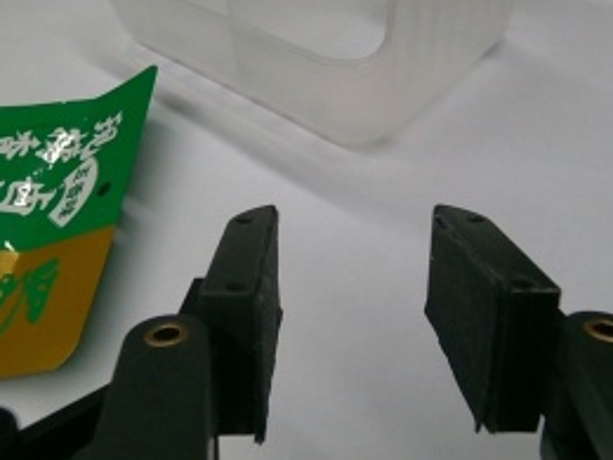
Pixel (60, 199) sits 228 millimeters from the camera.
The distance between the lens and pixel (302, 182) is 232 millimeters.
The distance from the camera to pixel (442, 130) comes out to 241 millimeters.
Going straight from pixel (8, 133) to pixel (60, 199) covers 70 millimeters.
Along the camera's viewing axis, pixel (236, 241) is 89 millimeters out.
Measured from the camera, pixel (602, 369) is 61 millimeters away.
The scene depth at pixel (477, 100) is 253 millimeters.
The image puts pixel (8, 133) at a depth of 266 millimeters.
